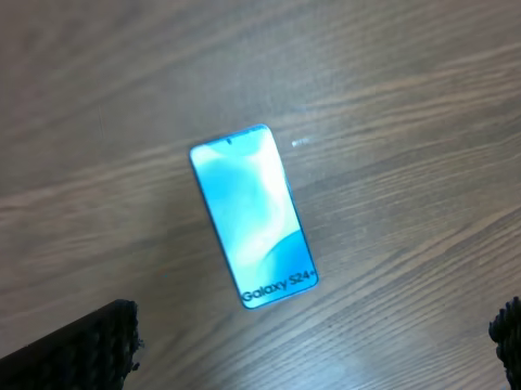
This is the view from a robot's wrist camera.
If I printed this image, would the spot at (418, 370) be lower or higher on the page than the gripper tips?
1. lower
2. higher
1. lower

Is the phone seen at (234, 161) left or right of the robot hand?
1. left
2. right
1. left

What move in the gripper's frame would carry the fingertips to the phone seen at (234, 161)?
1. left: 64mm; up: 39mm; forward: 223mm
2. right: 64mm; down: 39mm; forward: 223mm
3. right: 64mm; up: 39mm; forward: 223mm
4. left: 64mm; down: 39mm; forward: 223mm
4. left: 64mm; down: 39mm; forward: 223mm

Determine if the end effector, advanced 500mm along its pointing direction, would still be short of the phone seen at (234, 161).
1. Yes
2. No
2. No

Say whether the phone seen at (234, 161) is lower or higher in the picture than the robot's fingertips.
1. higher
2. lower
1. higher

